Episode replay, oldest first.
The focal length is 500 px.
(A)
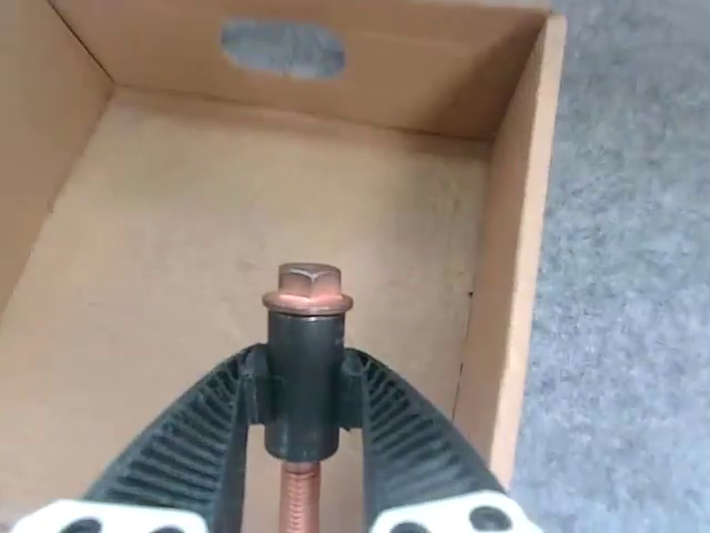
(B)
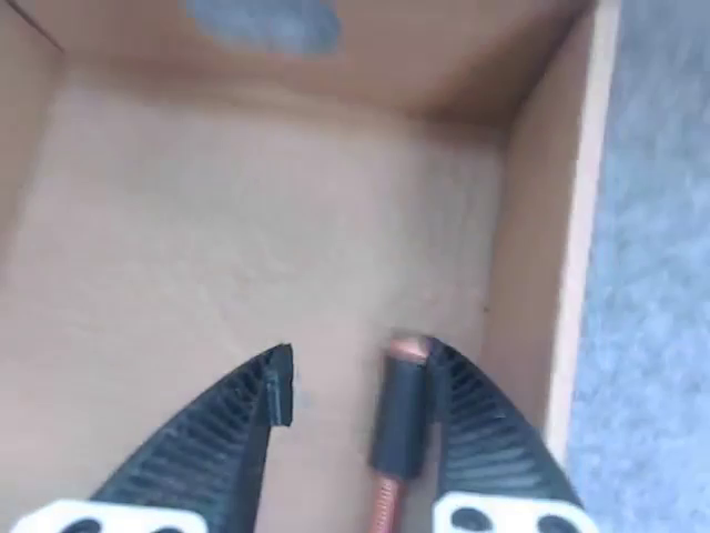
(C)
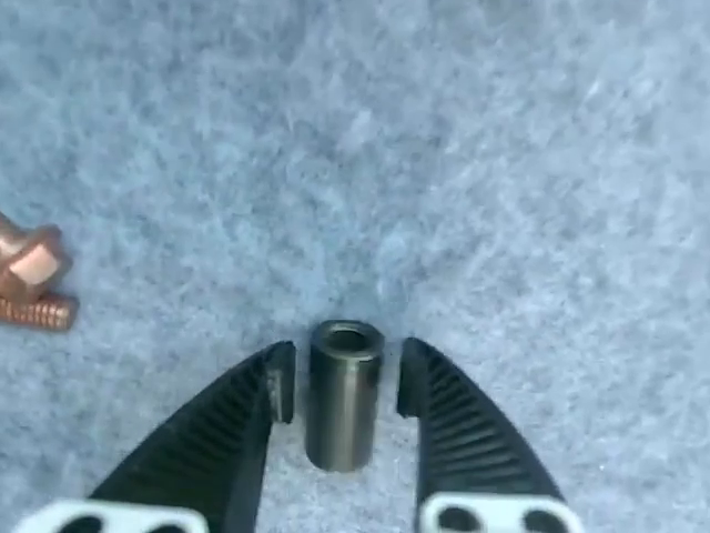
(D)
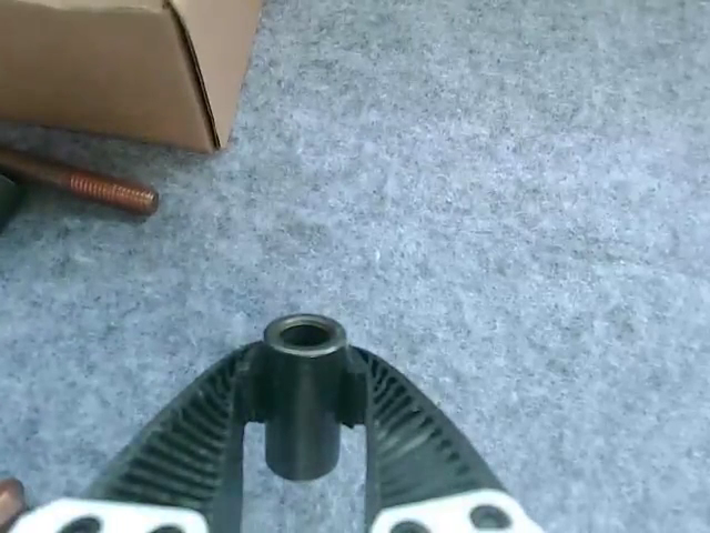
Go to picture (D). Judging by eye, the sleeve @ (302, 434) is 0.112 metres from the camera.
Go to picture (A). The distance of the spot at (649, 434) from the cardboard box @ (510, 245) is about 0.091 metres.
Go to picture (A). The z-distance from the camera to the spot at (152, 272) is 0.213 metres.
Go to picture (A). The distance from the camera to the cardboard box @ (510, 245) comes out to 0.139 metres.
